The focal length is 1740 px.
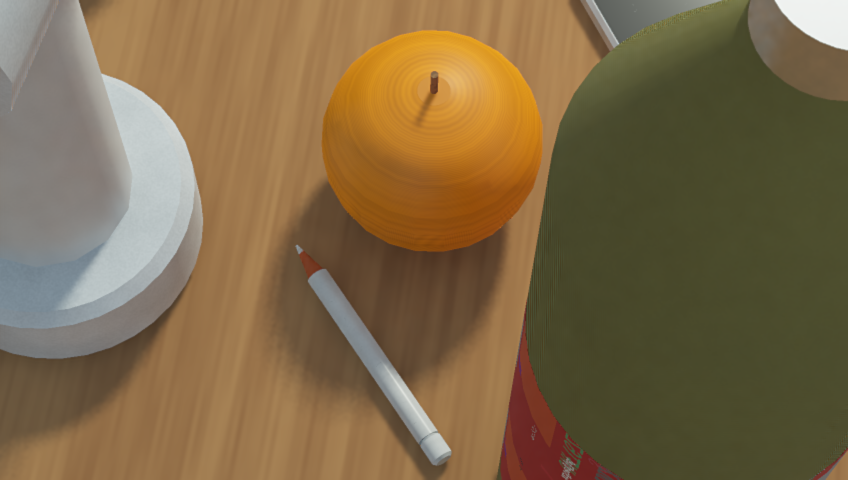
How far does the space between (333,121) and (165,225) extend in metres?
0.06

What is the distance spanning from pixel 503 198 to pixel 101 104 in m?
0.13

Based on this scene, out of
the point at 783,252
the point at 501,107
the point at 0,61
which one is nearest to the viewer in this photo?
the point at 783,252

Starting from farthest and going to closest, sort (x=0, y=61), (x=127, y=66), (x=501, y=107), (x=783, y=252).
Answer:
(x=127, y=66), (x=501, y=107), (x=0, y=61), (x=783, y=252)

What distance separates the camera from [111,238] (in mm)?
564

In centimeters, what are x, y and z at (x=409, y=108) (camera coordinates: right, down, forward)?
(-0.5, -4.2, 54.9)

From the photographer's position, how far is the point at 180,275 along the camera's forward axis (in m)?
0.58

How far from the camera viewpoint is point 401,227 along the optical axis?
1.841 feet

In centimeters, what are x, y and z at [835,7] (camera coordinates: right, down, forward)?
(6.6, -3.7, 27.9)

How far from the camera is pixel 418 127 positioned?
547 millimetres

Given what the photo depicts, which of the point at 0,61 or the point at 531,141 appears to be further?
the point at 531,141

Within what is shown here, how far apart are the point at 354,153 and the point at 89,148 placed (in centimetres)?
8.6

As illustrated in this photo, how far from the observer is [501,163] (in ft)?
1.81

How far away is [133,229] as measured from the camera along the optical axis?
0.57 metres

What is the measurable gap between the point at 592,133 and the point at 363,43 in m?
0.30

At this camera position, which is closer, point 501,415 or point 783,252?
point 783,252

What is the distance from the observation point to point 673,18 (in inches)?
13.94

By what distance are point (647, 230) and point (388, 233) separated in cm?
24.6

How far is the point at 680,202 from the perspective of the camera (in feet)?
1.05

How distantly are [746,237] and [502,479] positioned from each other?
0.22 meters

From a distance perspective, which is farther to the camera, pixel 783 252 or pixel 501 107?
pixel 501 107

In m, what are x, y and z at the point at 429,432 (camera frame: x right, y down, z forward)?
(0.002, 0.063, 0.567)

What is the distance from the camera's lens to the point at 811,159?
0.30 m
